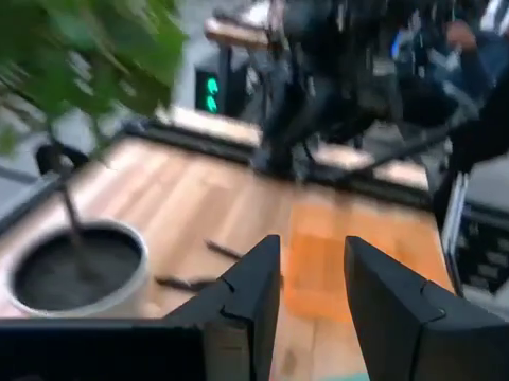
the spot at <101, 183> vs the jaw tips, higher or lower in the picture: higher
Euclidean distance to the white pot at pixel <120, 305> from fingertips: 312 millimetres
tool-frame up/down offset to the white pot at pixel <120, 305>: down: 170 millimetres
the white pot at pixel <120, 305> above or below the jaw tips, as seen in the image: below
